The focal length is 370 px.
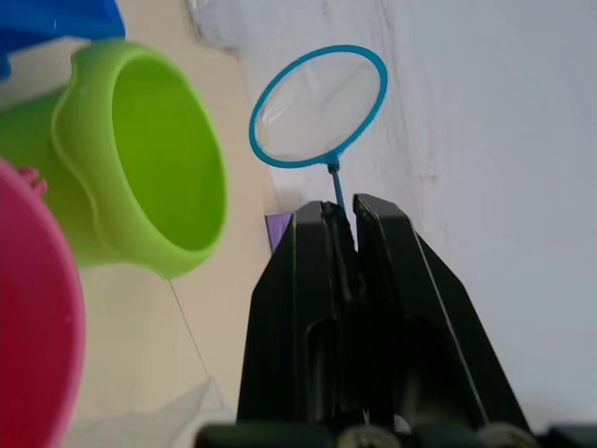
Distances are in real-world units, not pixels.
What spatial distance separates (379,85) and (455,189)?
0.48 meters

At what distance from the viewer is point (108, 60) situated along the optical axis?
156 millimetres

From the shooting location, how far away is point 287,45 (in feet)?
2.03

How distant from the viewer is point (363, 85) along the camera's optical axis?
17.7cm

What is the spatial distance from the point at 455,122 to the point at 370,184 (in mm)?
168

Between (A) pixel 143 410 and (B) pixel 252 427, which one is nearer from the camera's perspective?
(B) pixel 252 427

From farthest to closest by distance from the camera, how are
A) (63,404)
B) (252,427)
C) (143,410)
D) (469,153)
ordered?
(469,153)
(143,410)
(63,404)
(252,427)

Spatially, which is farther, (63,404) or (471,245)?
(471,245)

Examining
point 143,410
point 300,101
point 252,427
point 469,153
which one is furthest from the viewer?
point 469,153

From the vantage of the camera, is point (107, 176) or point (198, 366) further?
point (198, 366)

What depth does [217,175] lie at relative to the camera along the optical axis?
236 millimetres

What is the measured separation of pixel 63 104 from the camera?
0.15 metres

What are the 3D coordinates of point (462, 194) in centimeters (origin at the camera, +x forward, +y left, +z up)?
(60.2, -27.0, 4.6)

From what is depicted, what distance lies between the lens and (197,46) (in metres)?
0.48

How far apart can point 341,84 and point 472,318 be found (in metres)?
0.15

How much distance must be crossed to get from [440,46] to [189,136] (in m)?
0.47

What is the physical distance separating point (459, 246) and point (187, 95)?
0.55 m

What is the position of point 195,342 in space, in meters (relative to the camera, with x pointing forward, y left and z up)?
(0.348, 0.099, -0.114)

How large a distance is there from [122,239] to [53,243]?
39mm

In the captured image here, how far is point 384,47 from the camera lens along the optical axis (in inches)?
22.20

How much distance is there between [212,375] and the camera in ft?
1.20

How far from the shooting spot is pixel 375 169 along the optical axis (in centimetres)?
63.8

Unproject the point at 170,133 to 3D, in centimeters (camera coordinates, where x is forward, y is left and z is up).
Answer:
(22.1, 7.8, 5.4)
